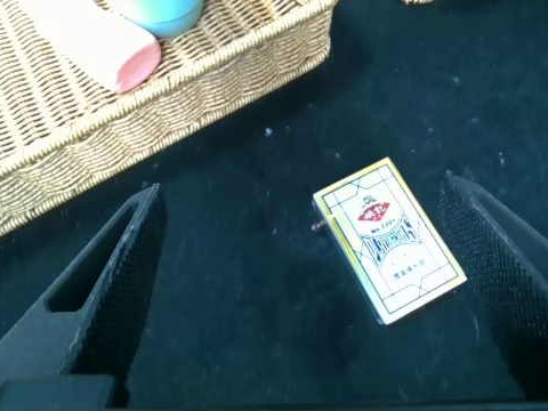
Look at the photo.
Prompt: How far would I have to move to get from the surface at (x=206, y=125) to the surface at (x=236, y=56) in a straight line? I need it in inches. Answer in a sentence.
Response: In the real scene, the surface at (x=206, y=125) and the surface at (x=236, y=56) are separated by 2.8 in, point to point.

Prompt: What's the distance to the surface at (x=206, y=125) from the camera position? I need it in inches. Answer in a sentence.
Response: In camera coordinates, the surface at (x=206, y=125) has a depth of 11.5 in.

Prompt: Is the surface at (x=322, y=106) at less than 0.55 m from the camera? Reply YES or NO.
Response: YES

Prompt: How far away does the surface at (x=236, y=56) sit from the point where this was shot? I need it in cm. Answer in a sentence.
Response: The camera sees the surface at (x=236, y=56) at a depth of 23.7 cm.

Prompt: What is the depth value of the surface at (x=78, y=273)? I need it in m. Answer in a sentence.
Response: The surface at (x=78, y=273) appears at a camera distance of 0.076 m.

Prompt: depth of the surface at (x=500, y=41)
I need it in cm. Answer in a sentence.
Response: The range from the camera to the surface at (x=500, y=41) is 30.7 cm.

